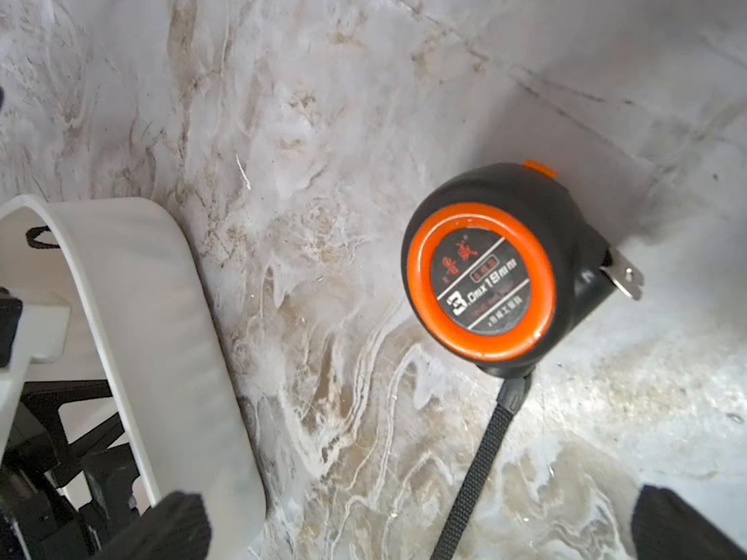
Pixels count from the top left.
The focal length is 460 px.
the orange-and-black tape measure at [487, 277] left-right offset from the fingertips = 1.7 centimeters right
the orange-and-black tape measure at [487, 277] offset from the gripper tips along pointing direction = 4.9 centimeters
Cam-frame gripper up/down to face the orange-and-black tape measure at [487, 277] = up
